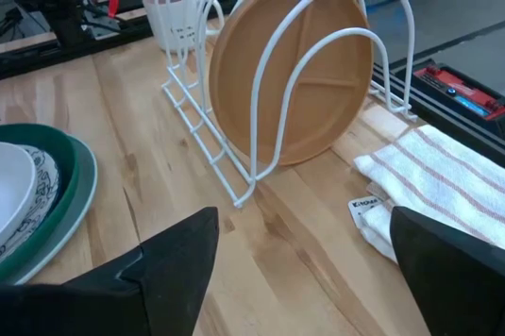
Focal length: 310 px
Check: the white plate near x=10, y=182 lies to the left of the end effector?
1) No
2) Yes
2) Yes
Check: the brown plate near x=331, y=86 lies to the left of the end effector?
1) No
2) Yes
1) No
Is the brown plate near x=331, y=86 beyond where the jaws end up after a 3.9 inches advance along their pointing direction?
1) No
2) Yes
2) Yes
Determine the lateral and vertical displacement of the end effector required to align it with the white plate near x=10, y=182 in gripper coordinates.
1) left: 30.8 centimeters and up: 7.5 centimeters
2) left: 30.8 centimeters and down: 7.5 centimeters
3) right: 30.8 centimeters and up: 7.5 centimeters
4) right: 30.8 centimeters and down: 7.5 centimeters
2) left: 30.8 centimeters and down: 7.5 centimeters
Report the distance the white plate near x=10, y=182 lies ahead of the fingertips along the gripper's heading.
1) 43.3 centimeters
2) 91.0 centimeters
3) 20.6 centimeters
3) 20.6 centimeters
